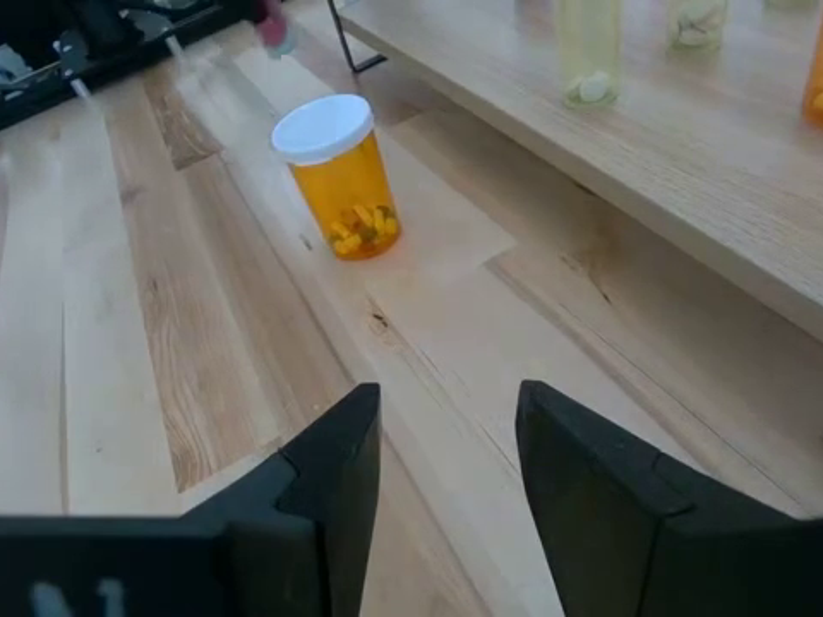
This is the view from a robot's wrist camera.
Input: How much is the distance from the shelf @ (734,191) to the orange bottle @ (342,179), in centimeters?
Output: 15.1cm.
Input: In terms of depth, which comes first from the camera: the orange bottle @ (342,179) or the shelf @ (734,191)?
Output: The shelf.
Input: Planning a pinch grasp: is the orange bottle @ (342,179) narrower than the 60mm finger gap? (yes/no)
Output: Yes.
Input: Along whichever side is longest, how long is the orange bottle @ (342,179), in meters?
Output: 0.077m.
